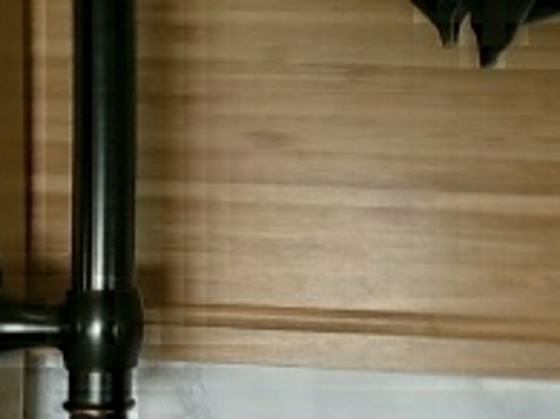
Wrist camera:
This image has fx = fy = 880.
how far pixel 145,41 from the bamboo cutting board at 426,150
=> 5.0 inches
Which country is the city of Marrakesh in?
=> Morocco
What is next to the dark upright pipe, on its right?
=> a bamboo cutting board
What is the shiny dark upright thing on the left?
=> a dark metal pipe, perhaps part of a faucet
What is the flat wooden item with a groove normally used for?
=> It is used as a surface for cutting and chopping food.
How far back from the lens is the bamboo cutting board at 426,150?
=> 14.2 inches
